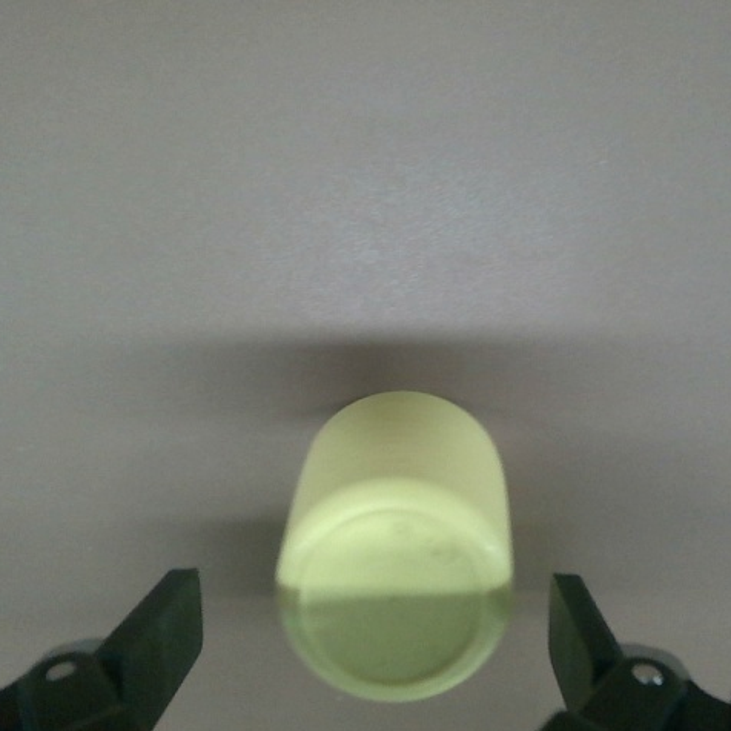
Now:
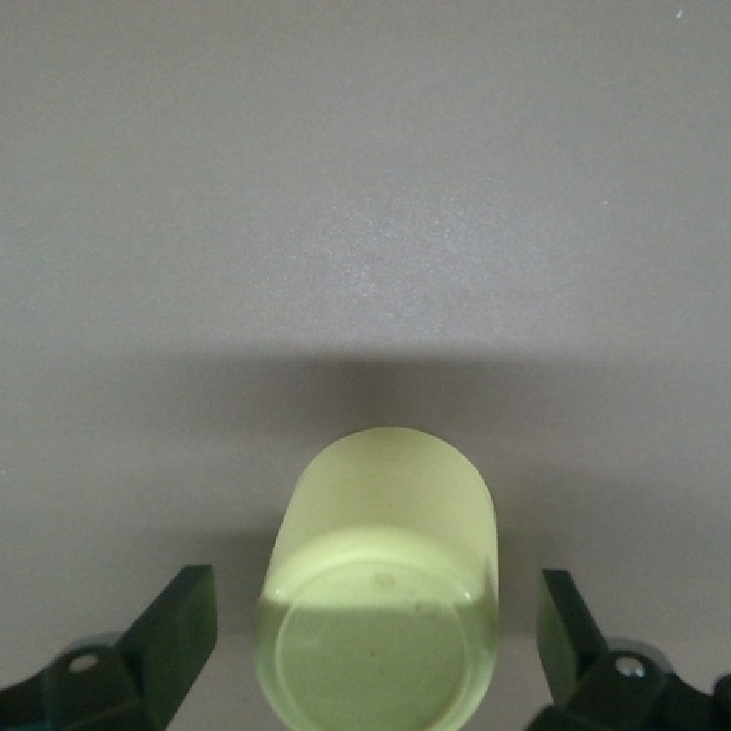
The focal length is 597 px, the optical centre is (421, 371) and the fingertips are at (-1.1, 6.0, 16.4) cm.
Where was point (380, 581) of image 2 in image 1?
[398, 530]
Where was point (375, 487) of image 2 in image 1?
[388, 444]
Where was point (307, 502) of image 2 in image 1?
[322, 462]
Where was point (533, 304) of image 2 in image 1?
[535, 265]
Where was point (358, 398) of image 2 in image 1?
[366, 365]
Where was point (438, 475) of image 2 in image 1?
[449, 432]
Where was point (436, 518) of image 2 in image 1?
[450, 470]
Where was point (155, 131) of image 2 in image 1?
[154, 105]
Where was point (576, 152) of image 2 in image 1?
[573, 112]
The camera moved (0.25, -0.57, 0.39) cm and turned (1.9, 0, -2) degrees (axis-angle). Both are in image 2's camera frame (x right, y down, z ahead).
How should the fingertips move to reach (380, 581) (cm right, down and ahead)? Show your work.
Match in image 1: (398, 530)
Lens distortion: small
Corrected for the turn = (398, 530) rotated by (-1.9, 0, 2) degrees = (392, 550)
Disparity in y = 550 - 581 = -31 px
Pixels from centre = 550 - 371 = 179 px
Depth = (focal length · move down - pixels from centre · move ahead) / disparity = (597 · (-0.57) - 179 · 0.39) / (-31) = (-340.29 - 69.81) / (-31) = -410.1 / (-31) = 13.2 cm
Right of the camera = (x - centre x) · depth / focal length = (380 - 421) · 13.2 / 597 = -0.9 cm
Down from the camera = (y - centre y) · depth / focal length = (581 - 371) · 13.2 / 597 = 4.6 cm
From the fingertips = (right, down, depth) - fingertips = (-0.9, 4.6, 13.2) - (-1.1, 6.0, 16.4) = (0.2, -1.4, -3.2) cm
Is that point where the fingertips would close? maybe
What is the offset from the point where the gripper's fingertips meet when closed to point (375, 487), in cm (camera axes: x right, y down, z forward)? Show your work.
Match in image 1: (388, 444)
Lens distortion: small
Corrected for the turn = (388, 444) rotated by (-1.9, 0, 2) degrees = (385, 463)
Disparity in y = 463 - 487 = -24 px
Pixels from centre = 463 - 371 = 92 px
Depth = (focal length · move down - pixels from centre · move ahead) / disparity = (597 · (-0.57) - 92 · 0.39) / (-24) = (-340.29 - 35.88) / (-24) = -376.17 / (-24) = 15.7 cm
Right of the camera = (x - centre x) · depth / focal length = (375 - 421) · 15.7 / 597 = -1.2 cm
Down from the camera = (y - centre y) · depth / focal length = (487 - 371) · 15.7 / 597 = 3.1 cm
From the fingertips = (right, down, depth) - fingertips = (-1.2, 3.1, 15.7) - (-1.1, 6.0, 16.4) = (-0.1, -2.9, -0.7) cm
Is that point where the fingertips would close? no
